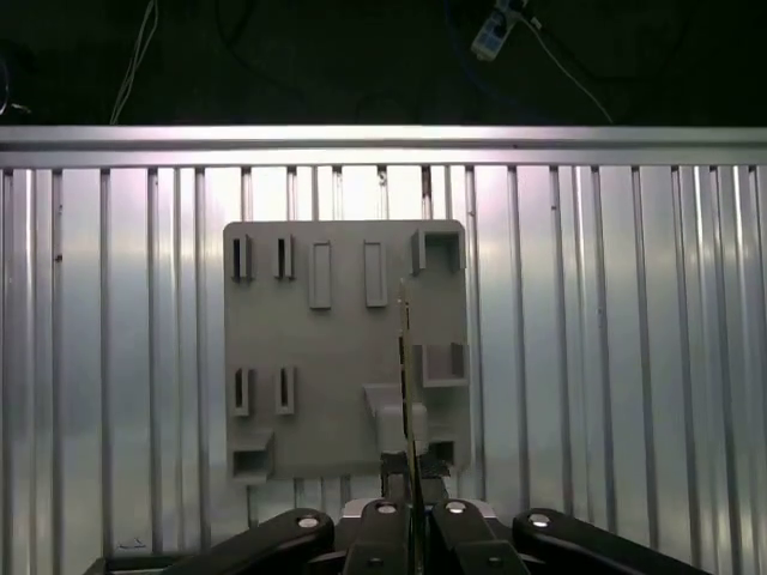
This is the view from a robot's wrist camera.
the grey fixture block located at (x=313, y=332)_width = 20.1 centimeters
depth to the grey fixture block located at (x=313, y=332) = 40.5 centimeters
